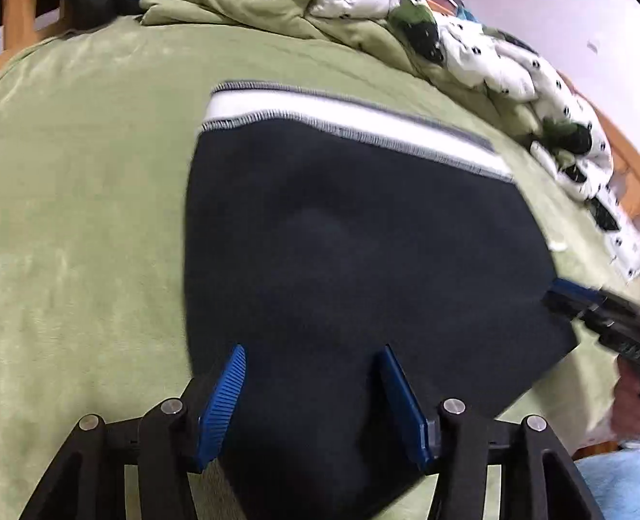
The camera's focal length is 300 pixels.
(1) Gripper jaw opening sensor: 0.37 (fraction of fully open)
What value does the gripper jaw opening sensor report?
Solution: The sensor reports a jaw opening of 0.37 as a fraction of fully open.
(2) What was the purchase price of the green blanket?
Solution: The photo cannot show that.
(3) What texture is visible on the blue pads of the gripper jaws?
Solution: Fine parallel ridges
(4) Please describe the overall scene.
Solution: A dark piece of fabric with a white band along one end lies on a light green cover. Black gripper jaws with blue pads reach in from the bottom, and another similar gripper is partly visible at the right. Bunched bedding with a white, black and green print lies at the upper right, near some wooden parts.
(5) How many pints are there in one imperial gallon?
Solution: Eight pints
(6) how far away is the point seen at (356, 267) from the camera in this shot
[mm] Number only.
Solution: 158
